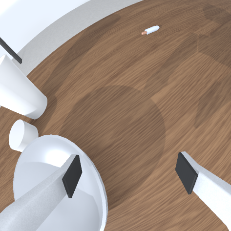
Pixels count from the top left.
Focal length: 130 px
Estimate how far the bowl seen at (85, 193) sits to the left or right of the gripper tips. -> Left 47 millimetres.
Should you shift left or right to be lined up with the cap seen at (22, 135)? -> Left.
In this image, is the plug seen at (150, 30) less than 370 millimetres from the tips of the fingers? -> Yes.
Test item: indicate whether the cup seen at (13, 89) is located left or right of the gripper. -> Left.
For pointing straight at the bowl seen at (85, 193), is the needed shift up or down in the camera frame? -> Down.
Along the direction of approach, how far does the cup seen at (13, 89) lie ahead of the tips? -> 52 millimetres.
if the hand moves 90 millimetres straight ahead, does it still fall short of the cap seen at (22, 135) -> No.
